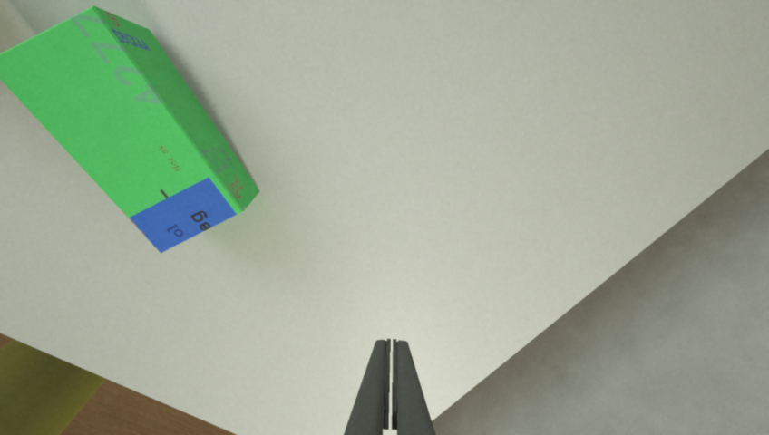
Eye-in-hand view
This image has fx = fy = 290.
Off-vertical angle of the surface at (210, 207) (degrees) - 90°
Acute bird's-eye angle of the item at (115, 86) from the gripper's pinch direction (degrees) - 65°
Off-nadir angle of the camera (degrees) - 23°
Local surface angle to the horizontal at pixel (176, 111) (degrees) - 89°
